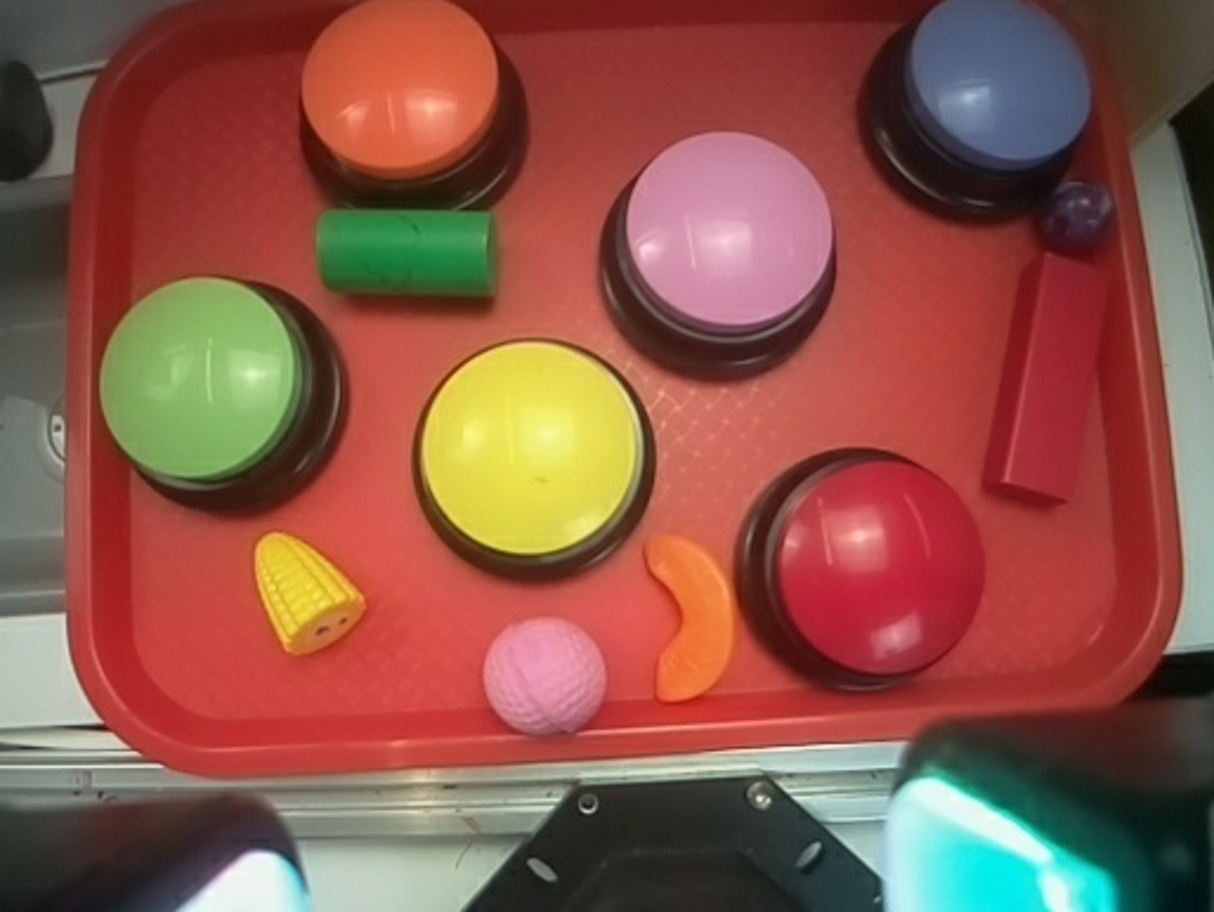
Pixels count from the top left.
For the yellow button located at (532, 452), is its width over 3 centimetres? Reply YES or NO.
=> YES
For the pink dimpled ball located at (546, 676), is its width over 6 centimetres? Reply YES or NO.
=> NO
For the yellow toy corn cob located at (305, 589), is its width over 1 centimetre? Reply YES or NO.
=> YES
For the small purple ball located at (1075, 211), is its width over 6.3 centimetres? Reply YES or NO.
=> NO
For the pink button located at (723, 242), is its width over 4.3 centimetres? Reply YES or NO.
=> YES
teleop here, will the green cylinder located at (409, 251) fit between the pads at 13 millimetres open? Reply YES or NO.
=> NO
